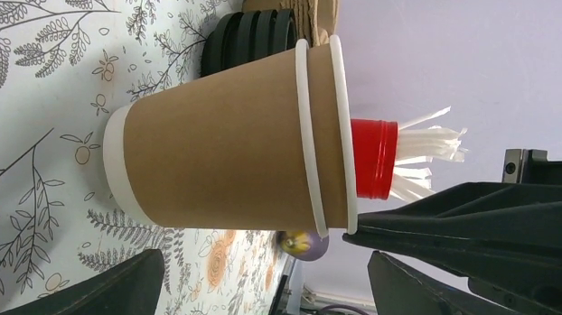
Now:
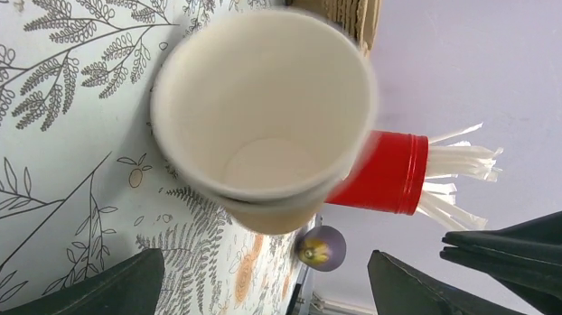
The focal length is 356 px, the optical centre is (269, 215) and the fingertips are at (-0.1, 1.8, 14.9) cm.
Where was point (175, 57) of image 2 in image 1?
[118, 42]
